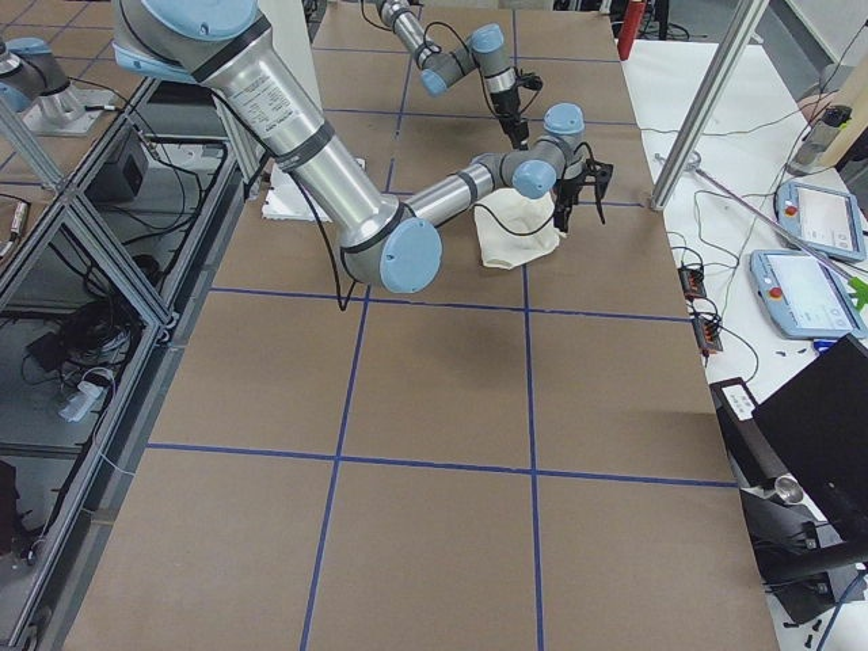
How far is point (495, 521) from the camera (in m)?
0.953
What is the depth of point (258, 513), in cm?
96.0
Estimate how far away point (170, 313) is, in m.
2.170
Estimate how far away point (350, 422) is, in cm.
106.4
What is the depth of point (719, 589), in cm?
88.6
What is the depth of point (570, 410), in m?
1.086
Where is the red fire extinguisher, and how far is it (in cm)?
(627, 40), 206.2 cm
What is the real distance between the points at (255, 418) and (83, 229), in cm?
107.3
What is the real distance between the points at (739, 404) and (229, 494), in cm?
111.0
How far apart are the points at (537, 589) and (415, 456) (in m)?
0.327
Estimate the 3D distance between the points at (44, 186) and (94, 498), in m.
1.080
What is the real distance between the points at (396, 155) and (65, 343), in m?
1.526
